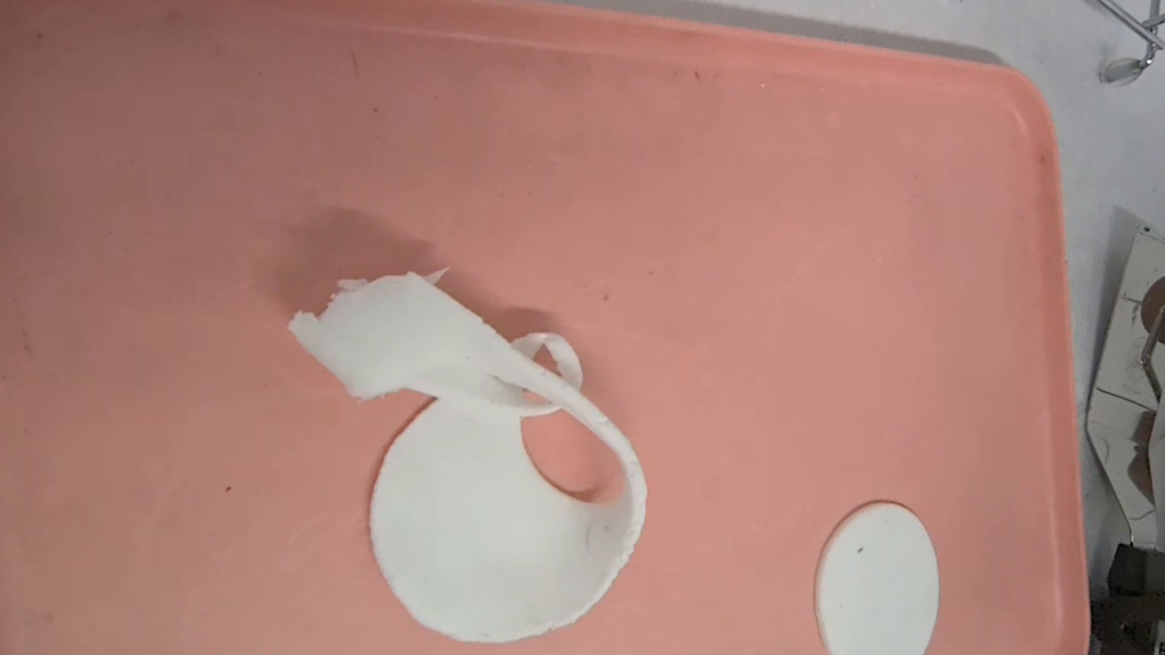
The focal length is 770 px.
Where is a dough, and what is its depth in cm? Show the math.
Pixel: (487, 522)
Edge pixels: (421, 278), (552, 628)
Size in the image = √((552 − 421)² + (628 − 278)²) = 374 px
True size ≈ 9.8 cm
Distance = focal length × true size ÷ size in the image = 770 × 9.8 ÷ 374 = 20.2 cm
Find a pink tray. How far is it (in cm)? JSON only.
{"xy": [735, 153], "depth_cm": 27.2}
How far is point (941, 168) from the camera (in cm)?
33.1
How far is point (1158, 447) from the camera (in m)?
0.413
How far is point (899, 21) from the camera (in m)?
0.323
